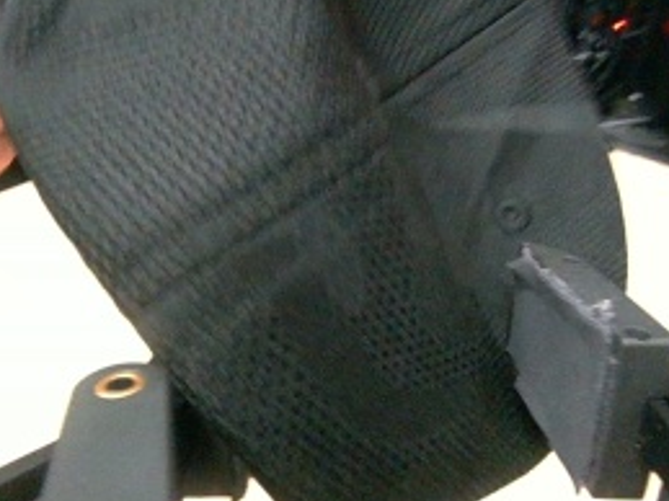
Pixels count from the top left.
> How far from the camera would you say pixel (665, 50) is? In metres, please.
1.737
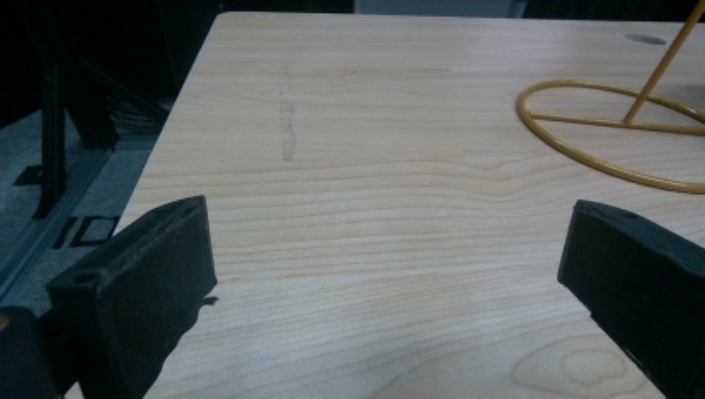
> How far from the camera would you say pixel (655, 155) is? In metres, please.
0.246
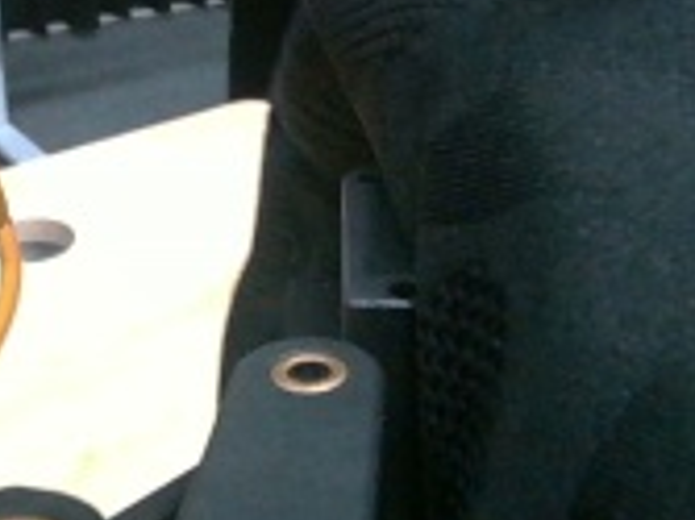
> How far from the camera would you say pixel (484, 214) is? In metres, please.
0.074
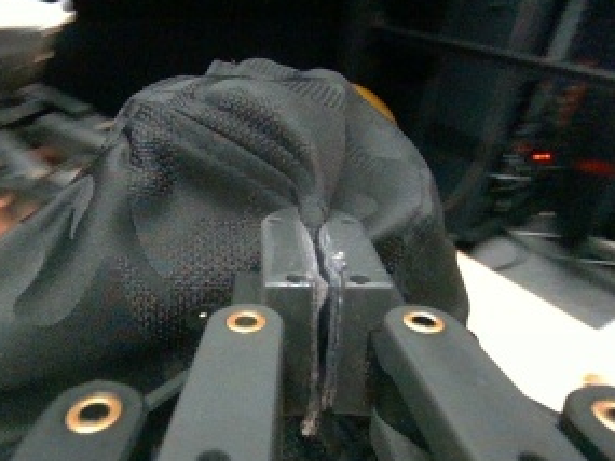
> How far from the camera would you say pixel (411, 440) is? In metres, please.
0.071
